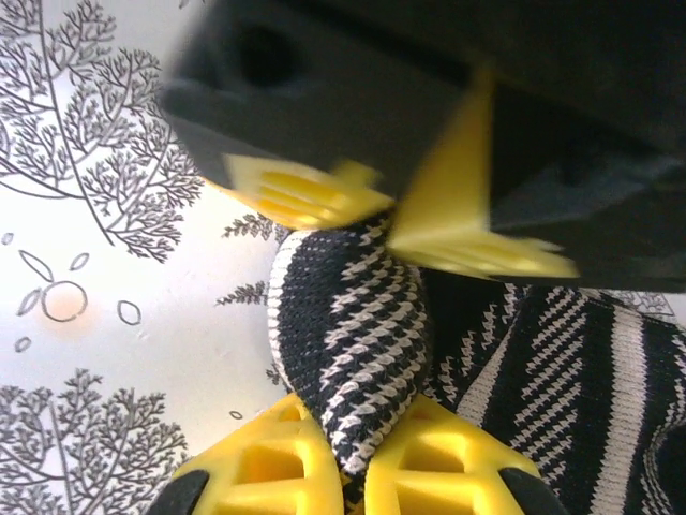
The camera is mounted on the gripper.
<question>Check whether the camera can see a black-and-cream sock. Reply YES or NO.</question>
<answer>YES</answer>
